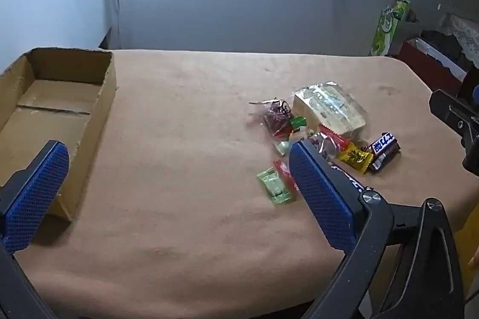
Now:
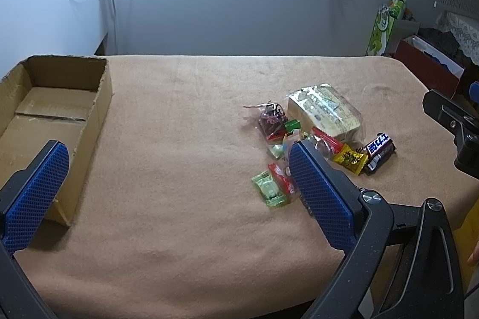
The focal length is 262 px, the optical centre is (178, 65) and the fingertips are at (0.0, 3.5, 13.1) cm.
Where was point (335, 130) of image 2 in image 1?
[341, 128]
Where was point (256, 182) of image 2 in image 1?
[261, 179]
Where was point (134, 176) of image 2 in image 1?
[137, 170]
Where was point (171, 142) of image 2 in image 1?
[175, 136]
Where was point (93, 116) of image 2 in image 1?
[97, 109]
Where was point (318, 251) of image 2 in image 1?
[323, 249]
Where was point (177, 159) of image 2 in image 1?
[181, 154]
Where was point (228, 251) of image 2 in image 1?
[233, 248]
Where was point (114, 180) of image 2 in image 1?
[117, 174]
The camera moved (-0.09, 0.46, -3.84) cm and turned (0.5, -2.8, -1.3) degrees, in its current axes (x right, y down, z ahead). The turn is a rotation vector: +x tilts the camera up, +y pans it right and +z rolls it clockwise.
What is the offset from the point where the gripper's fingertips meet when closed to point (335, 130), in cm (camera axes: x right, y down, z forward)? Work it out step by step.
In image 1: (341, 128)
Lens distortion: large, but it mostly cancels out here
Without the rotation = (341, 128) rotated by (-0.5, 2.8, 1.3) degrees = (358, 136)
Disparity in x = 358 − 335 = 23 px
Pixels from centre = 358 − 178 = 180 px
Depth = (focal length × move right − pixels from centre × move ahead) / disparity = (262 × (-0.09) − 180 × (-3.84)) / 23 = (-23.58 − (-691.2)) / 23 = 667.62 / 23 = 29.0 cm
Right of the camera ≈ 20.4 cm
Down from the camera ≈ 8.5 cm
Offset = (right, down, depth) − fingertips = (20.4, 8.5, 29.0) − (0.0, 3.5, 13.1) = (20.4, 5.0, 15.9) cm
Between the fingers? no
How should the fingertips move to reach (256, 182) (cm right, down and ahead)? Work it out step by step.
In image 1: (261, 179)
Lens distortion: too large to triangulate
Estimated depth ≈ 27.3 cm
Right of the camera ≈ 9.0 cm
Down from the camera ≈ 13.6 cm
Offset = (right, down, depth) − fingertips = (9.0, 13.6, 27.3) − (0.0, 3.5, 13.1) = (9.0, 10.1, 14.2) cm
Between the fingers? no
